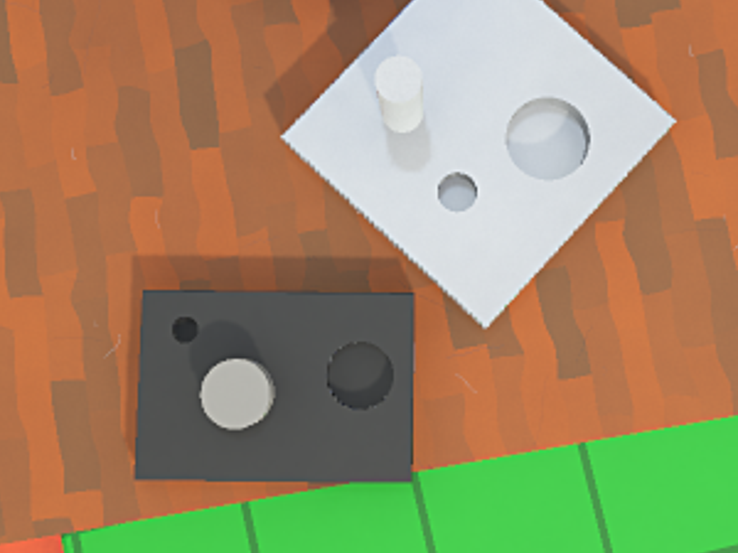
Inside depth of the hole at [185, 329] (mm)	5
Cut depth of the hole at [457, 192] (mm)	11
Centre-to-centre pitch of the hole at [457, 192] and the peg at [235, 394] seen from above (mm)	87
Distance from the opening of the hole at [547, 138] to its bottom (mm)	11
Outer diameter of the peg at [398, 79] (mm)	13
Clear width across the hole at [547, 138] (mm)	26
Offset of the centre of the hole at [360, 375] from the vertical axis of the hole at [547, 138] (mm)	90
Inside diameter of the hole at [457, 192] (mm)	12
